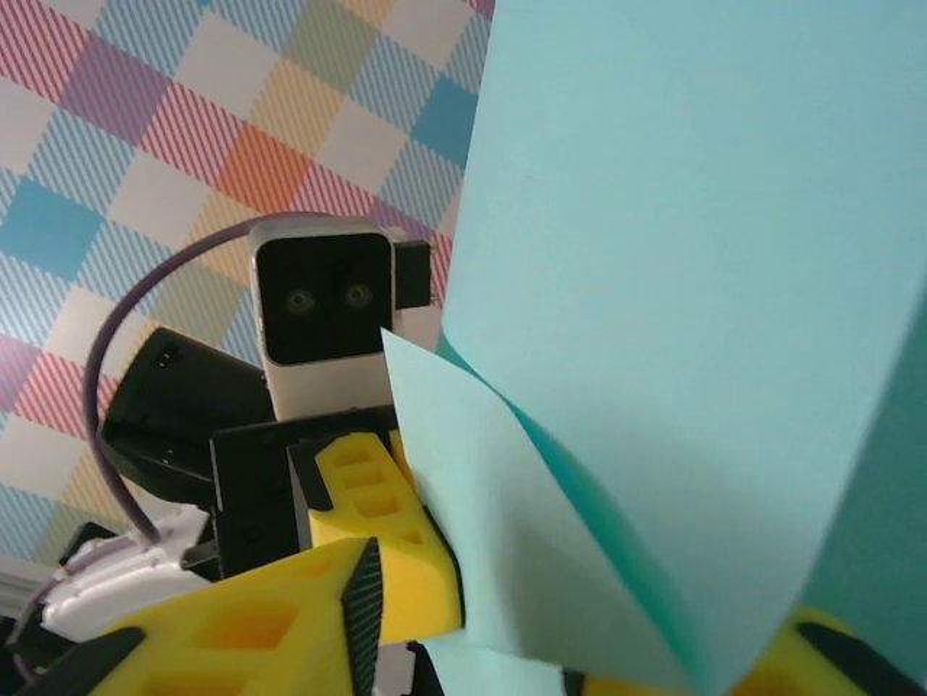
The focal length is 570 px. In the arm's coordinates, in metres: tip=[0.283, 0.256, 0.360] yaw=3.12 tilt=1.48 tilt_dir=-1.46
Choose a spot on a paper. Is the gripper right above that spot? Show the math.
Paper: pixel (516, 595)
Where the gripper would land: (509, 581)
Offset right in the picture ≈ -0.001 m
Offset up in the picture ≈ -0.001 m
Picture right, in the arm's axes = (cos(yaw), sin(yaw)) = (cos(3.12), sin(3.12)) = (-1.000, 0.022)
Picture up, in the arm's axes = (-sin(yaw), cos(yaw)) = (-0.022, -1.000)
Move = offset right × picture right + offset up × picture up = -0.001 × (-1.000, 0.022) + (-0.001) × (-0.022, -1.000) = (0.001, 0.001) m
Target = tip + move = (0.283, 0.256) + (0.001, 0.001) = (0.284, 0.257) m
Distance to move = √(0.001² + 0.001²) = 0.001 m
Lined up (within 0.02 m)? 0.001 < 0.02, so yes
